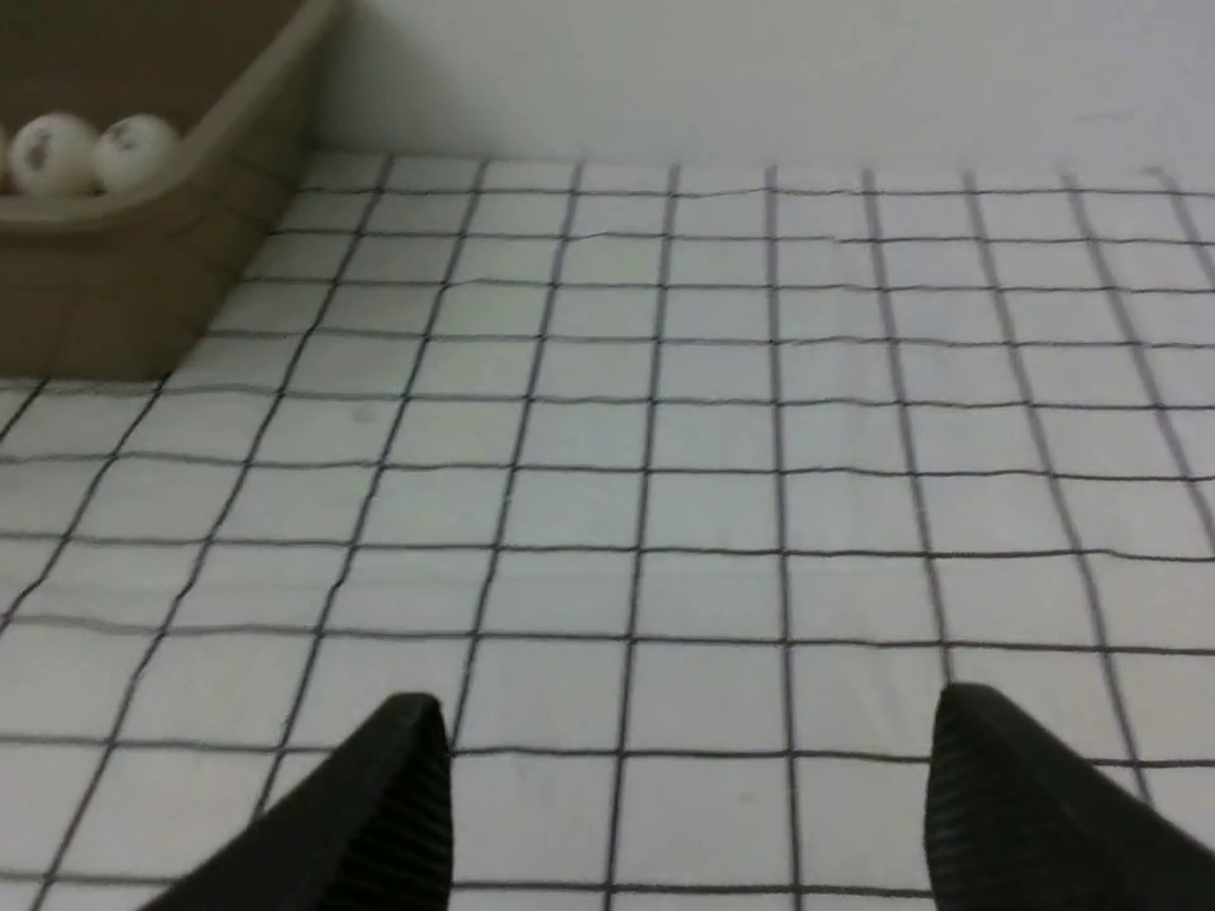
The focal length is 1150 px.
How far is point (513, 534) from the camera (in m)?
0.431
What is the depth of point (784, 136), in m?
0.595
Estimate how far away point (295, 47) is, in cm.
51.6
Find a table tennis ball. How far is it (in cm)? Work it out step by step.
Location: (136, 147)
Endpoints: (99, 182), (162, 120)
Apparent size = sqrt((162 - 99)^2 + (182 - 120)^2) = 88 px
Actual size: about 4.2 cm
Distance = focal length * actual size / apparent size = 1150 * 4.2 / 88 = 54.9 cm
